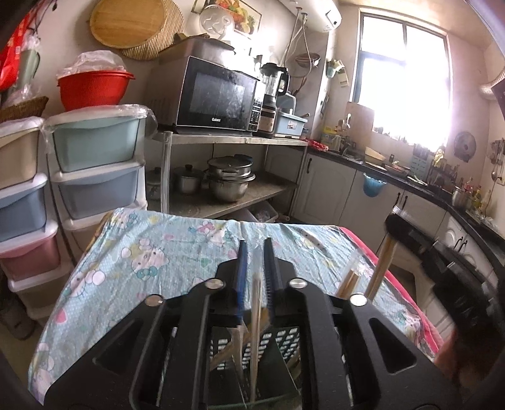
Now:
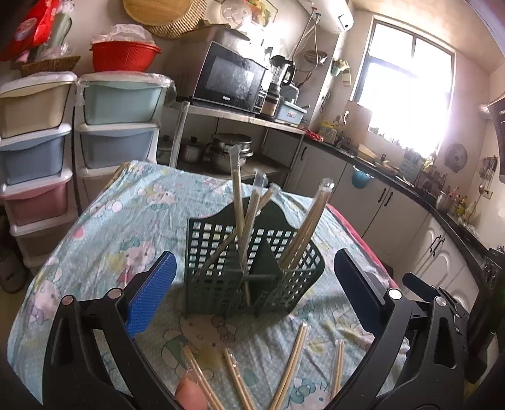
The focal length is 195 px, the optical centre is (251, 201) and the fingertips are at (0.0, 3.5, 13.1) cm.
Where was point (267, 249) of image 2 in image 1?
[276, 351]
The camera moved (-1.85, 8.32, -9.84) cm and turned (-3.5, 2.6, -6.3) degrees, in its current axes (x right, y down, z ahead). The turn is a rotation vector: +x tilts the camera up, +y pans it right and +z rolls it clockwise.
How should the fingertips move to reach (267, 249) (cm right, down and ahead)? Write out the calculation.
Same point in image 1: (276, 351)
Lens distortion: too large to triangulate
Depth by eye: about 25.9 cm
Right of the camera: about 2.1 cm
Down from the camera: about 6.6 cm
Offset = (right, down, depth) - fingertips = (2.1, 6.6, 25.9) - (0.0, 3.5, 13.1) = (2.1, 3.1, 12.8) cm
Between the fingers? no
